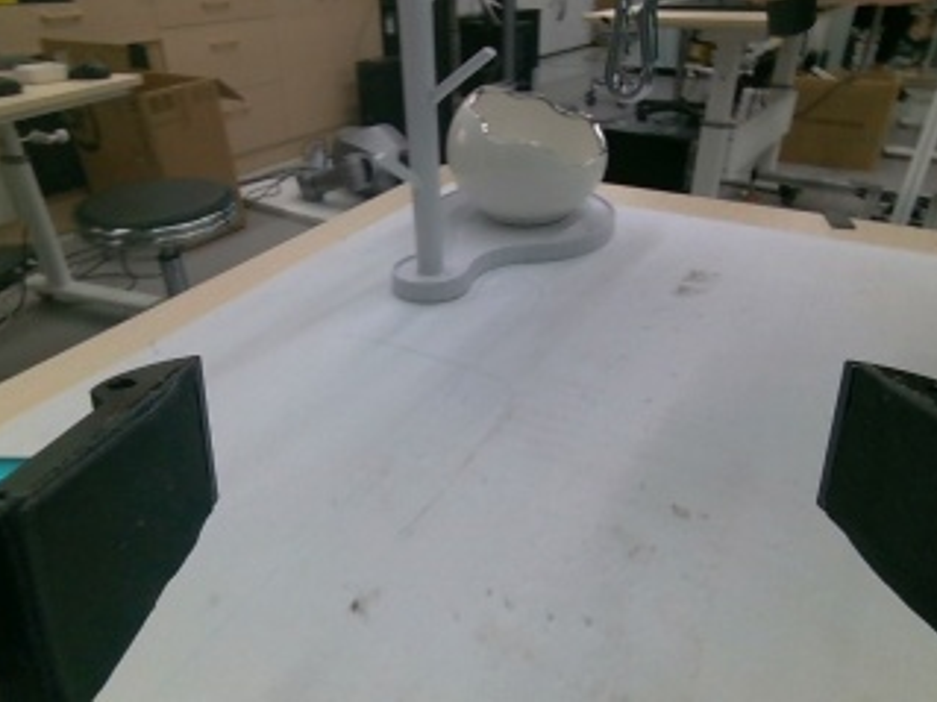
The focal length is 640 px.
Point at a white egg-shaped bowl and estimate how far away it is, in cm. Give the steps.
Pixel: (527, 151)
Edges: (450, 126), (591, 191)
Size in the image = sqrt((591 - 450)^2 + (191 - 126)^2) = 155 px
Real size ≈ 12.7 cm
Distance = focal length * real size / size in the image = 640 * 12.7 / 155 = 52.4 cm
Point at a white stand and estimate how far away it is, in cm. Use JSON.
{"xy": [433, 280], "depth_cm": 45.5}
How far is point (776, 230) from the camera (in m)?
0.568
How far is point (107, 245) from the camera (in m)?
1.144
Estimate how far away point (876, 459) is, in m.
0.082
